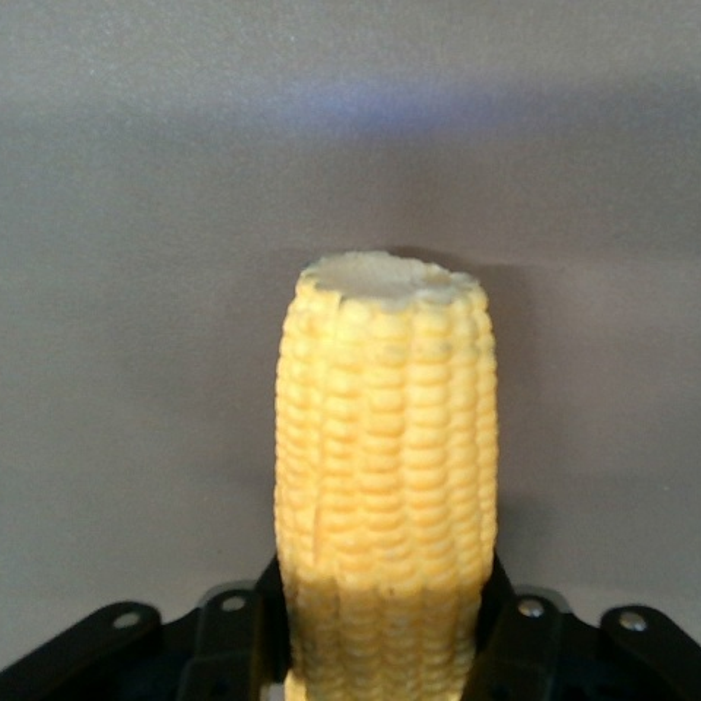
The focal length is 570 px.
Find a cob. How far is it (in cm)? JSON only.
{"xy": [387, 361], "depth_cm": 10.4}
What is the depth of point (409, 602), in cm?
11.6
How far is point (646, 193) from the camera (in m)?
0.119
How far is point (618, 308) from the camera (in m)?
0.130
